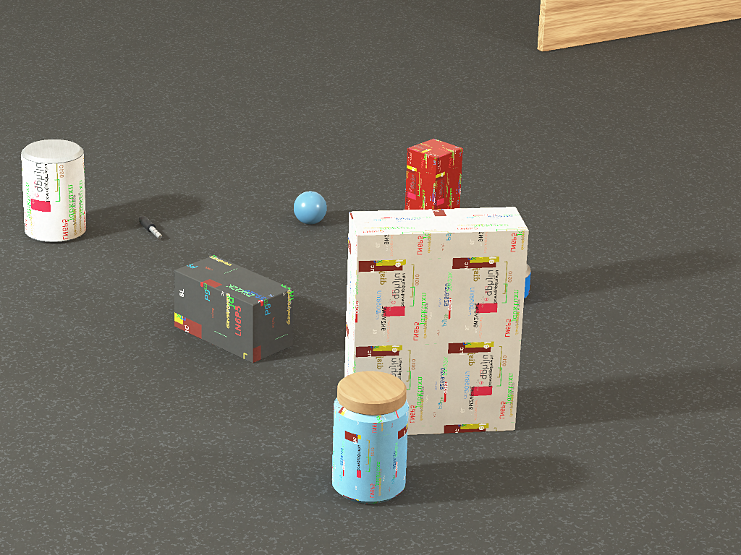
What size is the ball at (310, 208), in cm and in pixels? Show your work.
True size: about 3.9 cm
Endpoints: (310, 191), (310, 223)
Size in pixels = 223 - 191 = 32 px
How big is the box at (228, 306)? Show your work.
True size: about 14.4 cm
Endpoints: (173, 283), (293, 334)
Size in pixels = sqrt((293 - 173)^2 + (334 - 283)^2) = 130 px
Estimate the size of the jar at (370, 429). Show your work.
True size: about 12.3 cm
Endpoints: (368, 503), (372, 372)
Size in pixels = sqrt((372 - 368)^2 + (503 - 372)^2) = 131 px
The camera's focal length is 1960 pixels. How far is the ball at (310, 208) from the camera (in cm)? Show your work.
Depth = focal length * true size / size in pixels = 1960 * 3.9 / 32 = 238.9 cm
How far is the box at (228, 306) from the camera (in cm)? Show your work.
Depth = focal length * true size / size in pixels = 1960 * 14.4 / 130 = 217.1 cm
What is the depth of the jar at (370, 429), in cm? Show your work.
Depth = focal length * true size / size in pixels = 1960 * 12.3 / 131 = 184.0 cm
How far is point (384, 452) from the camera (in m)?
1.81
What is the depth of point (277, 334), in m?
2.11
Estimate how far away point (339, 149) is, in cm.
269.6
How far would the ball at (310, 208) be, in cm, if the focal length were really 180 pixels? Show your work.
Depth = focal length * true size / size in pixels = 180 * 3.9 / 32 = 21.9 cm
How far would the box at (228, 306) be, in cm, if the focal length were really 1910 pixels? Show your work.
Depth = focal length * true size / size in pixels = 1910 * 14.4 / 130 = 211.6 cm
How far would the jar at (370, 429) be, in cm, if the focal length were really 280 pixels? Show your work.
Depth = focal length * true size / size in pixels = 280 * 12.3 / 131 = 26.3 cm
